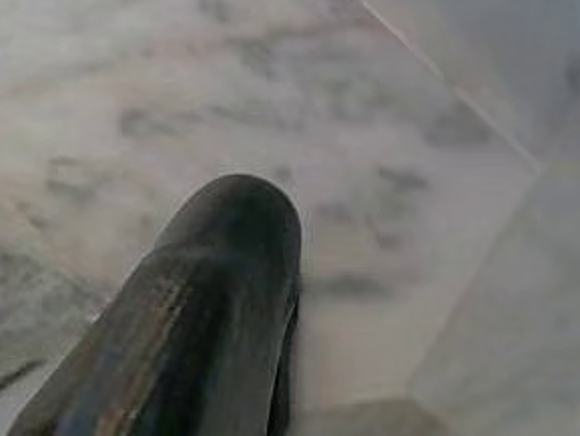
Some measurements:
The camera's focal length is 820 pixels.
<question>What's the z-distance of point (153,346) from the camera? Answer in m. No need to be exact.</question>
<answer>Roughly 0.07 m.</answer>
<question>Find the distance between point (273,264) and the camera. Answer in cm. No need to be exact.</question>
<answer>Roughly 9 cm from the viewpoint.</answer>
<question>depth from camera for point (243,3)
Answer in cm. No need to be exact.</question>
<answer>That's 65 cm.</answer>
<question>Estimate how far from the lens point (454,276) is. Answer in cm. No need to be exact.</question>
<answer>Around 64 cm.</answer>
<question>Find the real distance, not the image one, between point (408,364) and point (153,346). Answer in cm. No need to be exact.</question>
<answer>Roughly 60 cm.</answer>
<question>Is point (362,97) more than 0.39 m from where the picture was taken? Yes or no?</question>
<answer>Yes.</answer>
